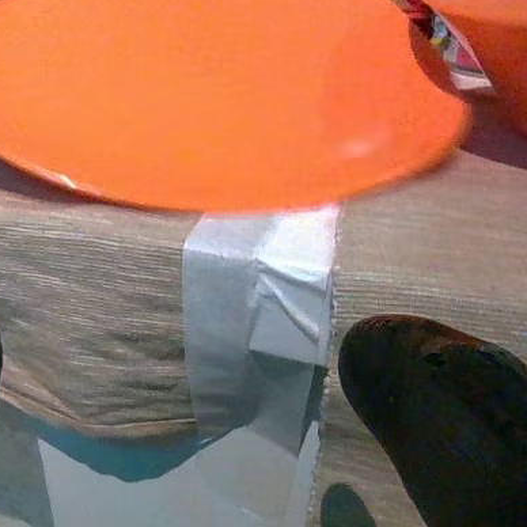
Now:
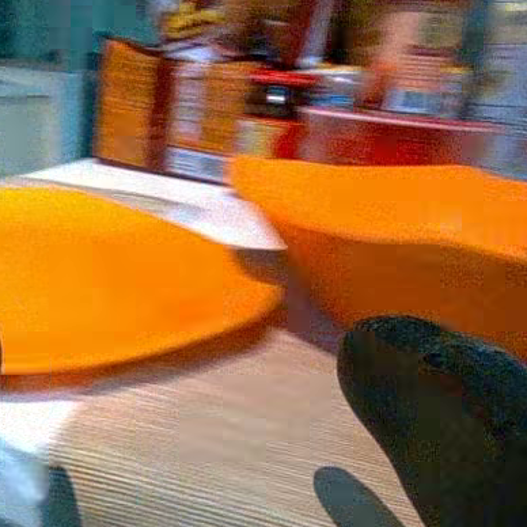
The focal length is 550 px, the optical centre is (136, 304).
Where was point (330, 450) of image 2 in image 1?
out of view
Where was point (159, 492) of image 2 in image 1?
[464, 299]
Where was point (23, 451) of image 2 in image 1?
[301, 280]
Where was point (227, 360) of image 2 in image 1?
[460, 187]
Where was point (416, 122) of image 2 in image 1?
out of view
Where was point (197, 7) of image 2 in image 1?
out of view
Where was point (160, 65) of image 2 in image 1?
out of view
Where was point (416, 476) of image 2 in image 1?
on the gripper
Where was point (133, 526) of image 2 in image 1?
hidden
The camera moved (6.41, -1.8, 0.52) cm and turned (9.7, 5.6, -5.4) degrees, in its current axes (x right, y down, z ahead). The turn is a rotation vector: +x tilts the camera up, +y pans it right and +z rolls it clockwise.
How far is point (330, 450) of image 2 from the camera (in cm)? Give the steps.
Same point in image 1: out of view, so can't triangulate
Depth ≈ 15.8 cm
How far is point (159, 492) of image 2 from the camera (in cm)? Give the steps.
Same point in image 1: (464, 299)
Lens distortion: small
Without the rotation = (464, 299) rotated by (-9.7, -5.6, 5.4) degrees = (394, 418)
Shift in x = 394 - 159 = 235 px
Pixels from centre = 394 - 136 = 258 px
Depth = (focal length · move right - pixels from centre · move ahead) / shift = (550 · 6.41 - 258 · 0.52) / 235 = (3525.5 - 134.16) / 235 = 3391.34 / 235 = 14.4 cm
